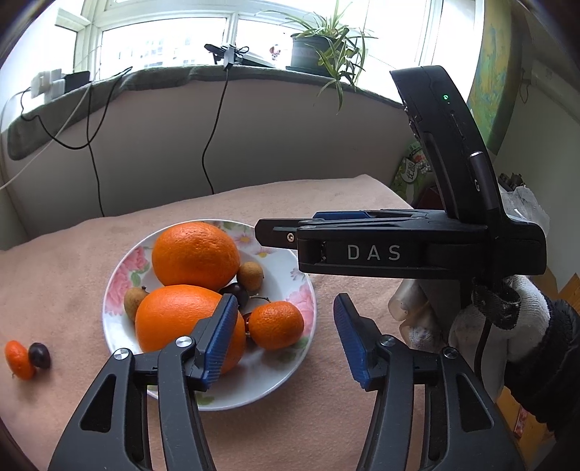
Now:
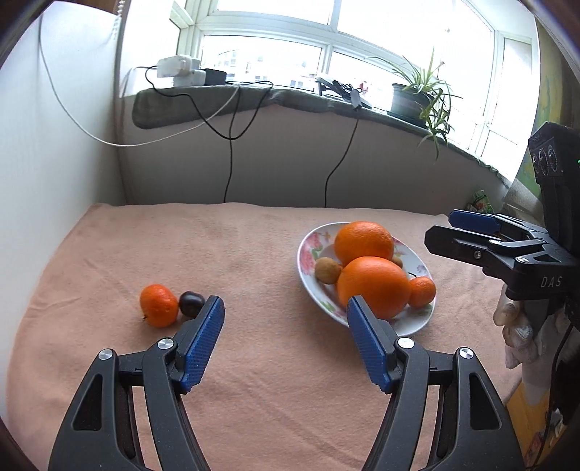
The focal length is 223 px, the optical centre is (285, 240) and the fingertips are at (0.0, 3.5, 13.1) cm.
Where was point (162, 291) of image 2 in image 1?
[14, 348]
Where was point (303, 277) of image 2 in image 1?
[106, 319]
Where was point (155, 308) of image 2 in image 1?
[12, 366]
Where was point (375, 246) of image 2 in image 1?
[184, 264]
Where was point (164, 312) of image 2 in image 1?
[18, 369]
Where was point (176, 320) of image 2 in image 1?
[36, 372]
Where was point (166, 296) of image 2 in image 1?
[16, 352]
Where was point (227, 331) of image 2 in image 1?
[66, 383]
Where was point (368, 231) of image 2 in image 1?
[172, 243]
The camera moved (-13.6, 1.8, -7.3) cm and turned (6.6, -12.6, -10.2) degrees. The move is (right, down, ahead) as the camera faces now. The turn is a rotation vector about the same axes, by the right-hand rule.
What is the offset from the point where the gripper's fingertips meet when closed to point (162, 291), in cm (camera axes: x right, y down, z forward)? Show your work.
In image 1: (14, 348)
Lens distortion: too large to triangulate
Depth by eye ≈ 17.4 cm
Right of the camera ≈ -11.0 cm
Down from the camera ≈ 4.6 cm
Offset = (right, down, depth) − fingertips = (-11.0, 4.6, 17.4) − (0.0, 3.5, 13.1) = (-11.0, 1.1, 4.3) cm
If I closed now, would that point be between the fingertips? no
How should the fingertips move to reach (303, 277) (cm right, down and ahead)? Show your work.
In image 1: (106, 319)
Lens distortion: too large to triangulate
Depth by eye ≈ 21.7 cm
Right of the camera = (x − centre x) × depth ÷ focal length = (303 − 285) × 21.7 ÷ 223 = 1.8 cm
Down from the camera = (y − centre y) × depth ÷ focal length = (277 − 240) × 21.7 ÷ 223 = 3.6 cm
Offset = (right, down, depth) − fingertips = (1.8, 3.6, 21.7) − (0.0, 3.5, 13.1) = (1.8, 0.1, 8.6) cm
If I closed now, would that point be between the fingertips? no
